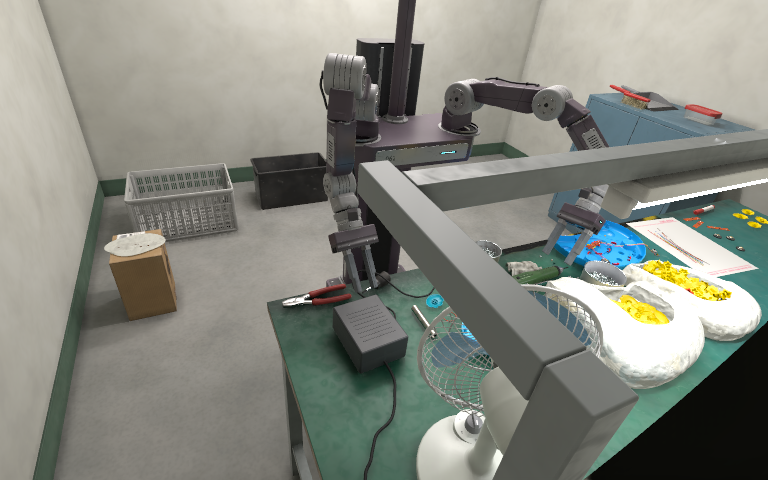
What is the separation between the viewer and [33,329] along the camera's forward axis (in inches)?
55.43

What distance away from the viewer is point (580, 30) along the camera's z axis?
3095 millimetres

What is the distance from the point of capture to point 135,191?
2537mm

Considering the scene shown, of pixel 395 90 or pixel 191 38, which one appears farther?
pixel 191 38

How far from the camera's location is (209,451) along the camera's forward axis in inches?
57.12

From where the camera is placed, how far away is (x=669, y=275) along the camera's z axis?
1174 millimetres

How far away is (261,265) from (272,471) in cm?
116.6

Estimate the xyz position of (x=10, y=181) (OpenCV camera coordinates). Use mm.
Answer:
(-1310, -205, 1442)

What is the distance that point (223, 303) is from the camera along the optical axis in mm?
2056

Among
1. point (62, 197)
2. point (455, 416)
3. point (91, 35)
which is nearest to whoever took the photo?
point (455, 416)

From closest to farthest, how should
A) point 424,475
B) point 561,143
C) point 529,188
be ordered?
point 529,188, point 424,475, point 561,143

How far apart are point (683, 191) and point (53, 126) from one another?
2.549m

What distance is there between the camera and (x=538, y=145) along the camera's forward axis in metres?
3.659

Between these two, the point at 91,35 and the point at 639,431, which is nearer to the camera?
the point at 639,431

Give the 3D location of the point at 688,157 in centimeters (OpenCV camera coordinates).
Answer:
(35.8, -9.7, 48.3)

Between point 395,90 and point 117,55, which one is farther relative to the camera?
point 117,55

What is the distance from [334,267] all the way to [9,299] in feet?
4.597

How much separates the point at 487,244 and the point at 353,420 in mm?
692

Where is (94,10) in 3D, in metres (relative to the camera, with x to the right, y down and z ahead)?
(-1.590, -1.260, 2.258)

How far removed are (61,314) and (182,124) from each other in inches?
59.89

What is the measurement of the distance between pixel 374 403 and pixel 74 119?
2626 millimetres

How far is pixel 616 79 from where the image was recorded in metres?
2.906

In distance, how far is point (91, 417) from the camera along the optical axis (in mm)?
1516
